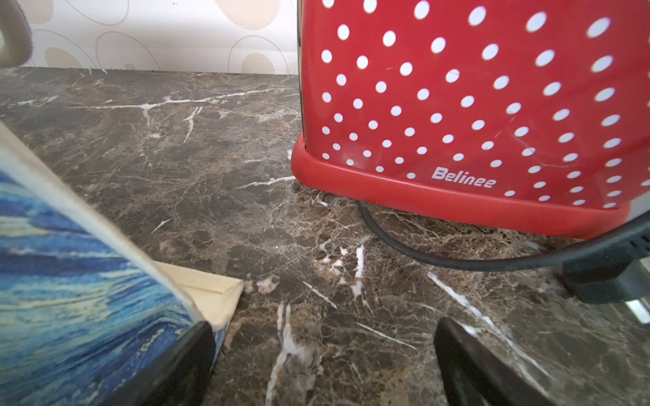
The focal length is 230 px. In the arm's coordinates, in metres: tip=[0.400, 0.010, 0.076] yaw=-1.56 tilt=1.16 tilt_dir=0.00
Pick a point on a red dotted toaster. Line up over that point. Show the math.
Red dotted toaster: at (477, 109)
Going straight down, the gripper lands at: (323, 356)
Offset right in the image ≈ 0.084 m
Offset up in the image ≈ 0.098 m
Image right, in the arm's axes = (cos(yaw), sin(yaw)) = (cos(-1.56), sin(-1.56)) = (0.011, -1.000)
Image up, in the arm's axes = (-sin(yaw), cos(yaw)) = (1.000, 0.011)
Move = offset right × image right + offset up × image up = 0.084 × (0.011, -1.000) + 0.098 × (1.000, 0.011) = (0.099, -0.083) m
Target = tip + move = (0.400, 0.010) + (0.099, -0.083) = (0.499, -0.073) m
Length of the move = √(0.099² + (-0.083)²) = 0.129 m
Lined up before the move (within 0.02 m)? 0.129 ≥ 0.02, so no
